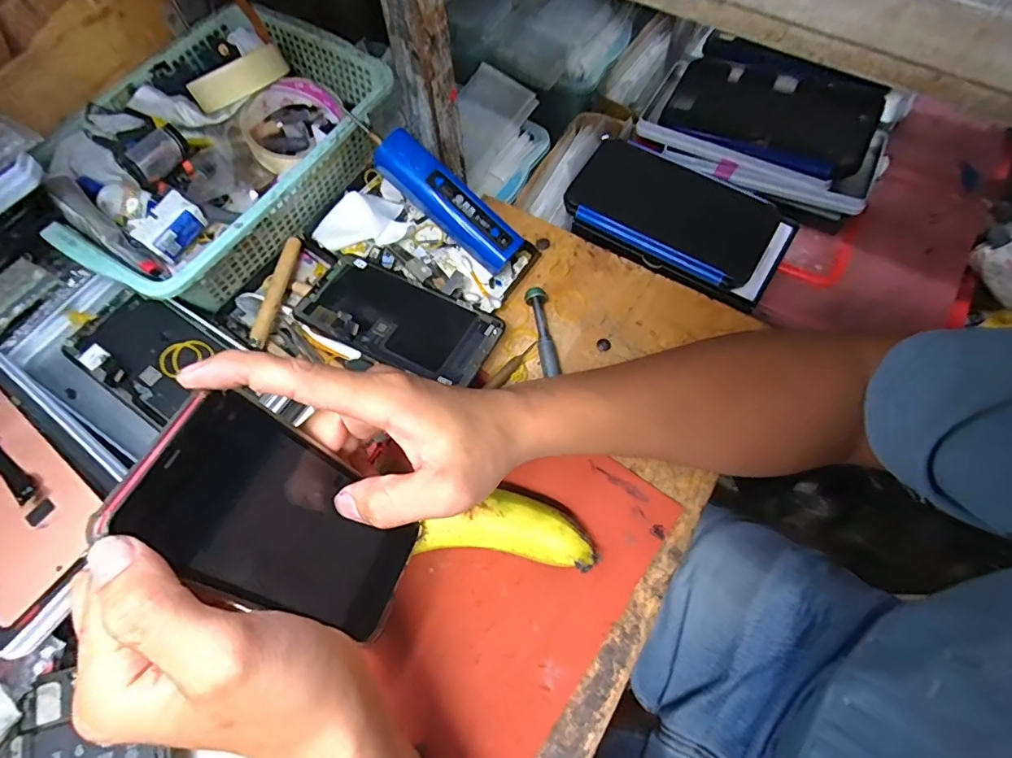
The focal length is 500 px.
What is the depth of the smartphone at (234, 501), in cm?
24.3
